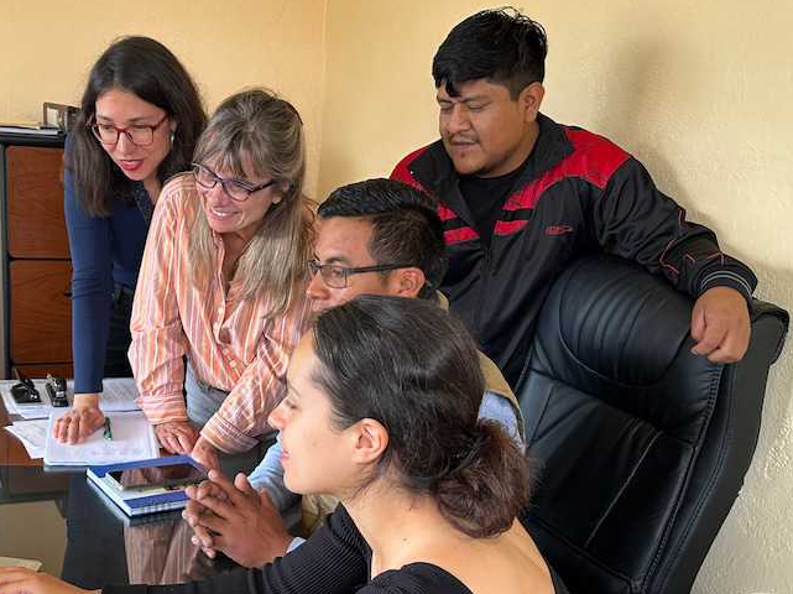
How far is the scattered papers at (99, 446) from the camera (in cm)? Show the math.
Endpoints: (5, 428), (152, 428)
True size ~ 29.3 cm
Size in the image = 152 - 5 = 147 px
Focal length ~ 890 px
Depth = focal length * true size / size in the image = 890 * 29.3 / 147 = 177.4 cm
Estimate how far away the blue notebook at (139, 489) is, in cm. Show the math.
Endpoints: (97, 487), (206, 473)
True size ~ 19.3 cm
Size in the image = sqrt((206 - 97)**2 + (487 - 473)**2) = 110 px
Depth = focal length * true size / size in the image = 890 * 19.3 / 110 = 156.2 cm
